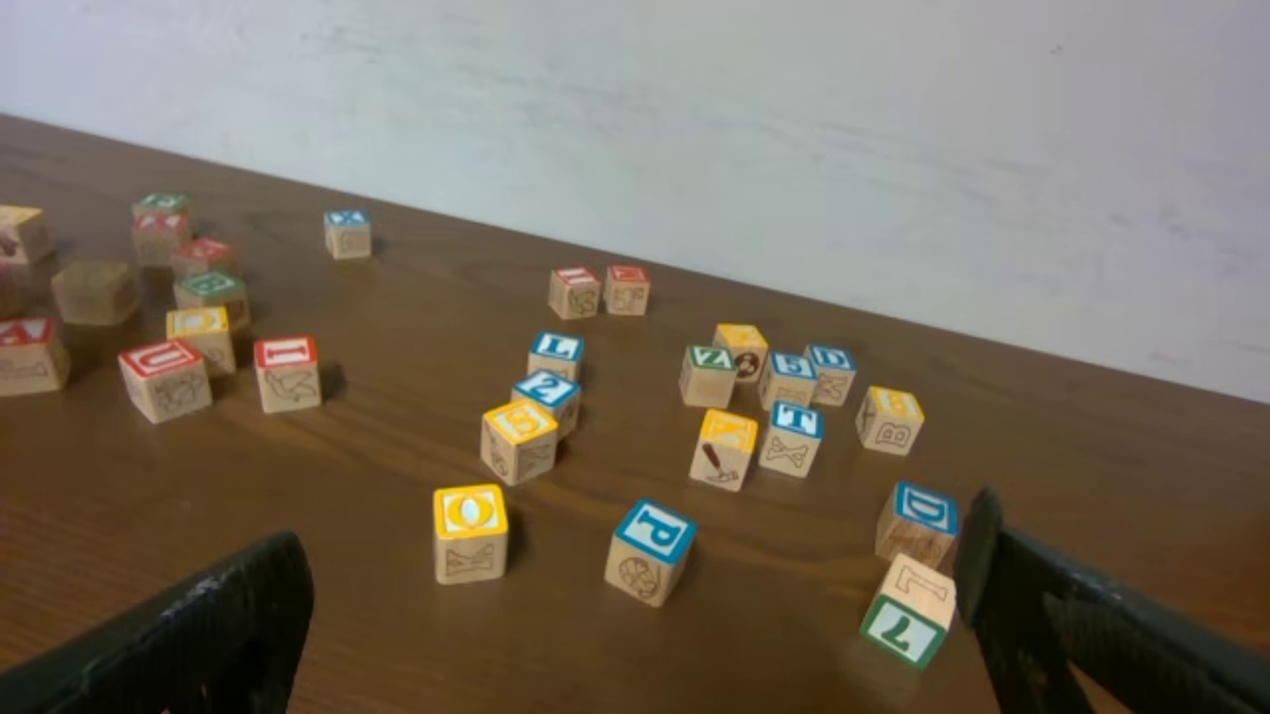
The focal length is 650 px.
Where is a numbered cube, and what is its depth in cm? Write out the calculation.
Location: (655, 534)
Edges: (628, 592), (669, 510)
Apparent size = √((669 − 628)² + (592 − 510)²) = 92 px
Real size ≈ 4.1 cm
Distance = focal length × real size ÷ apparent size = 650 × 4.1 ÷ 92 = 29.0 cm
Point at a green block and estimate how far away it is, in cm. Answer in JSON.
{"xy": [897, 627], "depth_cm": 28.4}
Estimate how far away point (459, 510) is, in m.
0.28
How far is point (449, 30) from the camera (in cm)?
56.1
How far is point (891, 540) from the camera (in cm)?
32.9
